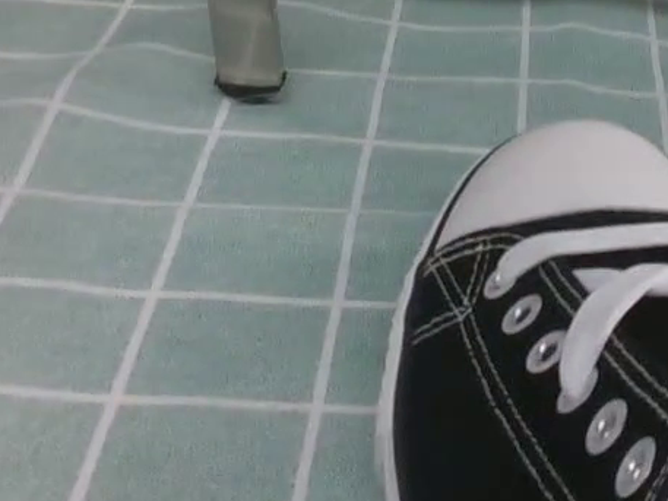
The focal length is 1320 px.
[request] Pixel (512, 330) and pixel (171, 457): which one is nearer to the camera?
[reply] Pixel (512, 330).
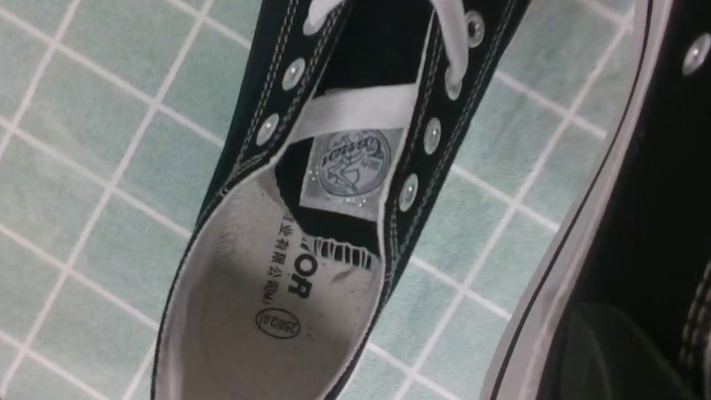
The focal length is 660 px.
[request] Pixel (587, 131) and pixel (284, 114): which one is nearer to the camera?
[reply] Pixel (284, 114).
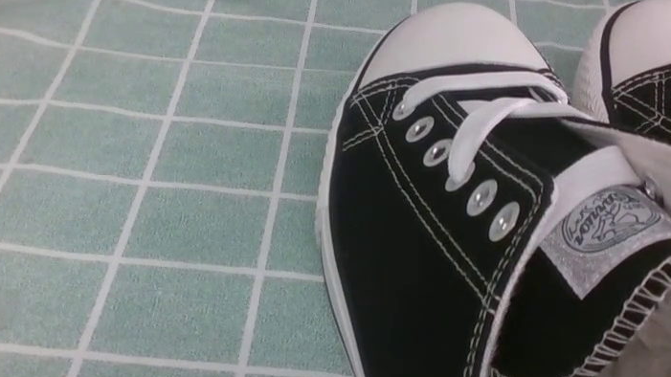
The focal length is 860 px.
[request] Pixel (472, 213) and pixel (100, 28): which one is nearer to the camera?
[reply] Pixel (472, 213).
